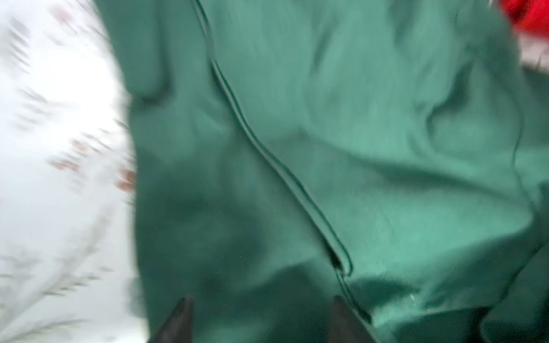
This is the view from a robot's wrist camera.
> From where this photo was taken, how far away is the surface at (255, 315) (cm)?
13.0
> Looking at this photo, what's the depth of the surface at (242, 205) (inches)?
5.4
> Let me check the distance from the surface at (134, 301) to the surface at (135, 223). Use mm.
35
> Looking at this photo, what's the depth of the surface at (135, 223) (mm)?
131
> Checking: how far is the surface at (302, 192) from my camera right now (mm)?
119
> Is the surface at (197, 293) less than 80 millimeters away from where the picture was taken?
nope
